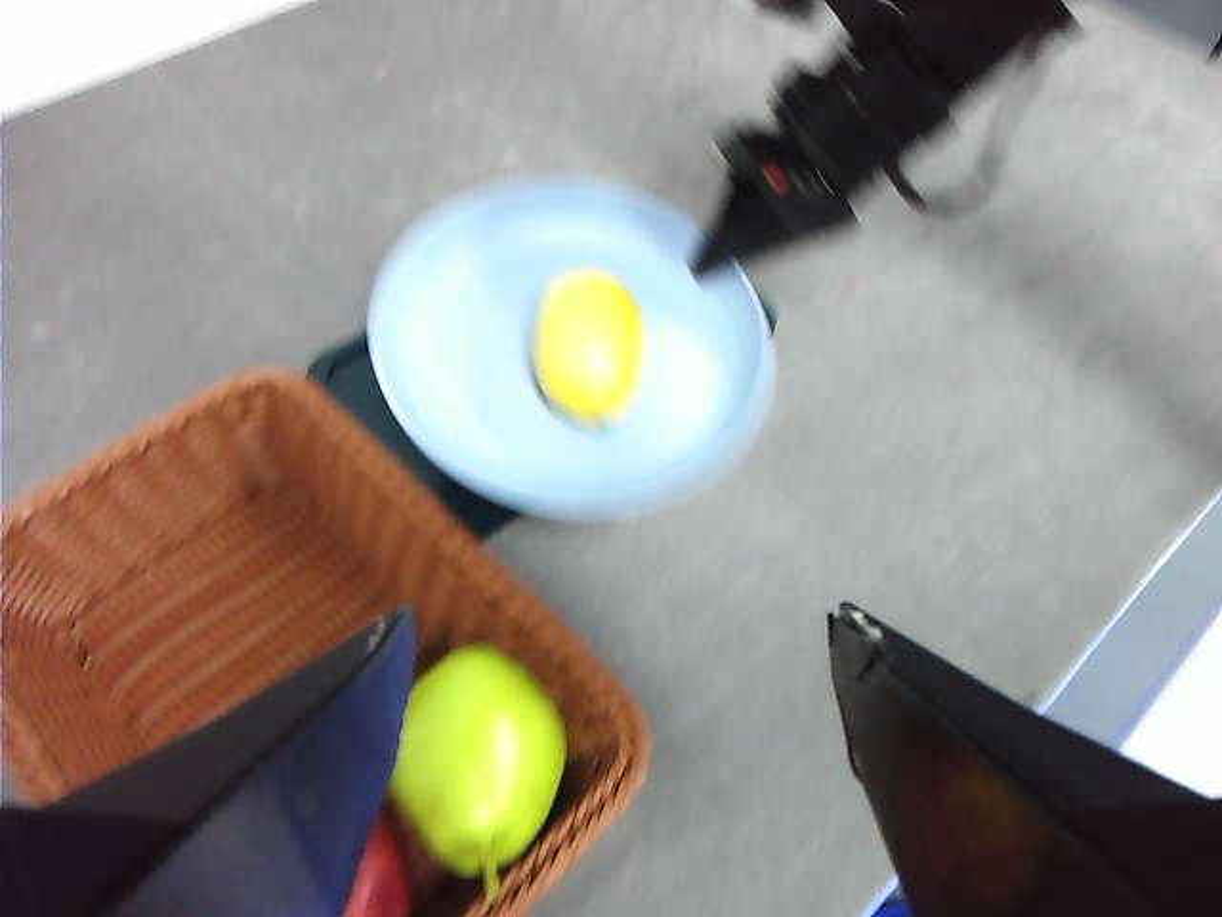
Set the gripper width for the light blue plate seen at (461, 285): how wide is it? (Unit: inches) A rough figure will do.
9 in, roughly.
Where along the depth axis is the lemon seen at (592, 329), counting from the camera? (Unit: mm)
About 474 mm.
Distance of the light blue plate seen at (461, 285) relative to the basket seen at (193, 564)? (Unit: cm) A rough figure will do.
Approximately 22 cm.
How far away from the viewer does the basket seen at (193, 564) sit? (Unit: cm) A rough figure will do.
About 45 cm.
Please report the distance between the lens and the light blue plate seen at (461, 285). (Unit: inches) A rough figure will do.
Estimated at 21 in.
